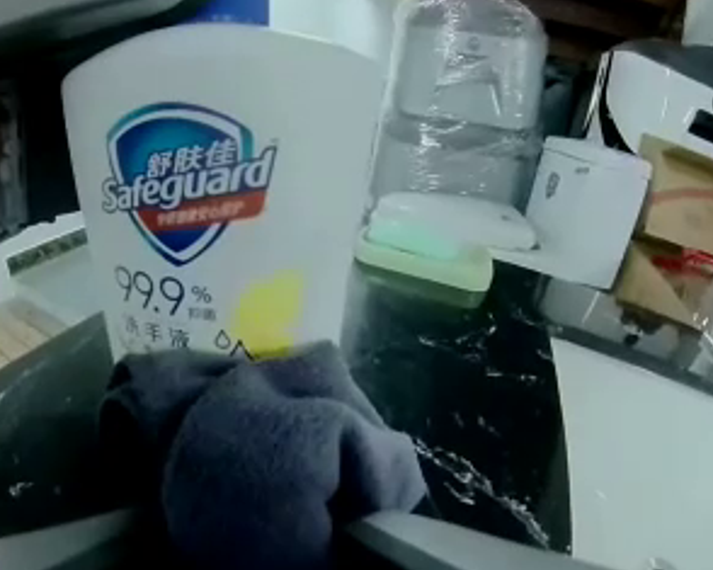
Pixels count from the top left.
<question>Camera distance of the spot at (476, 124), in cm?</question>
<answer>I'd say 119.3 cm.</answer>
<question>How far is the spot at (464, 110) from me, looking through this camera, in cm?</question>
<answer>Estimated at 118.6 cm.</answer>
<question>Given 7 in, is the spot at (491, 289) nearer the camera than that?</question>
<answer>No.</answer>
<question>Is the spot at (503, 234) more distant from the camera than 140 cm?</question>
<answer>No.</answer>
